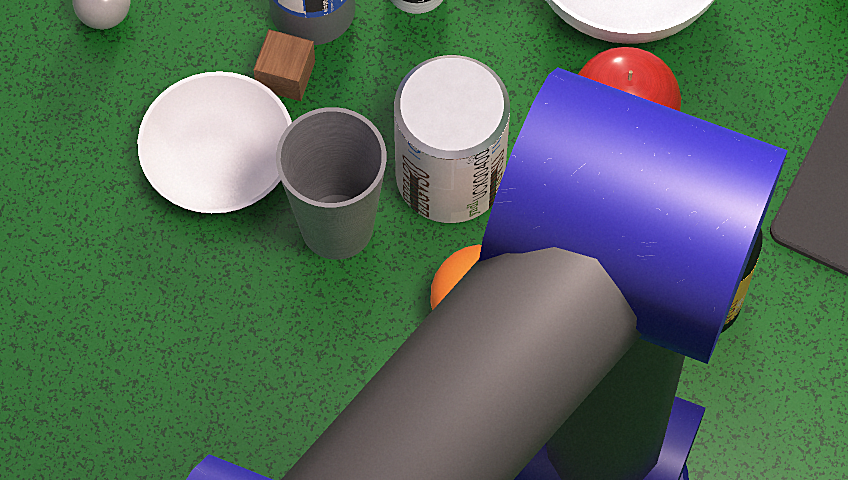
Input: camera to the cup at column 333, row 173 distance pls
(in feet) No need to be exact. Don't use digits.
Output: five feet
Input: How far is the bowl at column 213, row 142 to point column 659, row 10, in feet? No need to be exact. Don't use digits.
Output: one foot
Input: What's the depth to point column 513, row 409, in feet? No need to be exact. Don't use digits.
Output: three feet
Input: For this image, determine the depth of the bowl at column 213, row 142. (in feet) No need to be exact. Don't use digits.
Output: five feet
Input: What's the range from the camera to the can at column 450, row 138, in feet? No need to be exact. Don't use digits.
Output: five feet
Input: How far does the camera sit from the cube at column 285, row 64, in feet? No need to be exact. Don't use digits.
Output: five feet
